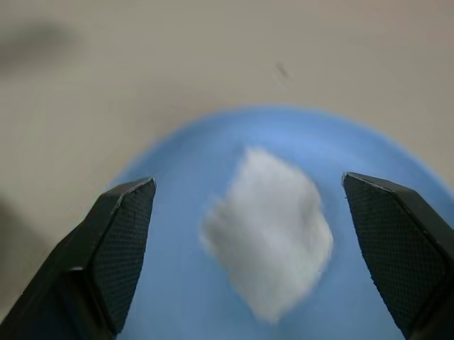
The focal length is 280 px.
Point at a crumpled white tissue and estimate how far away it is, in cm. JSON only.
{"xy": [267, 240], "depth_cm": 12.4}
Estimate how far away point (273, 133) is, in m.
0.168
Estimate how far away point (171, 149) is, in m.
0.156
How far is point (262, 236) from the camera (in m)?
0.126
